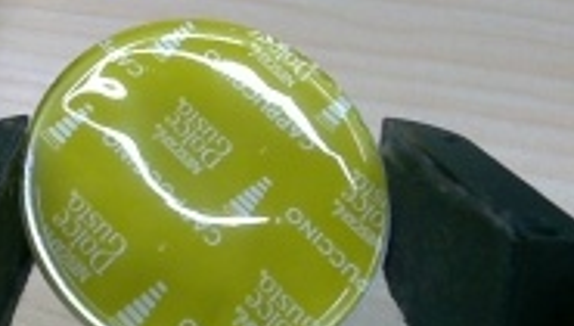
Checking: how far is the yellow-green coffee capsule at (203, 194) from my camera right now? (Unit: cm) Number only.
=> 8.4
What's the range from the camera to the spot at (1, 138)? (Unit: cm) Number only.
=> 8.5
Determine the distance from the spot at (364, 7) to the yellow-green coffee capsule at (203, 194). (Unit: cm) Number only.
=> 16.5
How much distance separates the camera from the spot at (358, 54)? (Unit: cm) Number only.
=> 22.6
